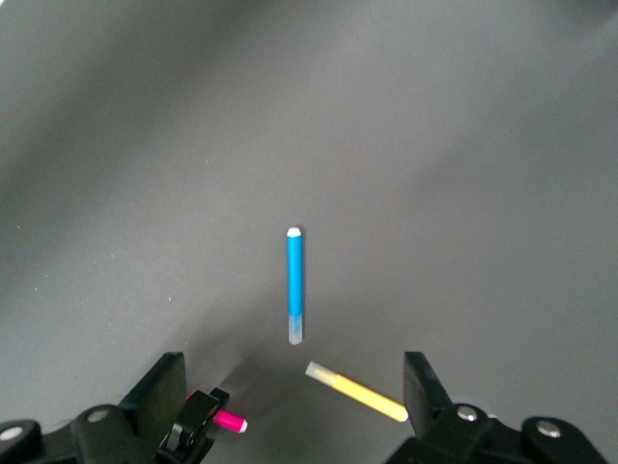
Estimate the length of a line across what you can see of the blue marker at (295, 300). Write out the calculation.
True span ≈ 13.8 cm
Edges: (294, 227), (296, 344)
Span in the image = √((296 - 294)² + (344 - 227)²) = 117 px
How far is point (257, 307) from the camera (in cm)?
43.1
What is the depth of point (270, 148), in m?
0.40
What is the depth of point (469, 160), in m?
0.39
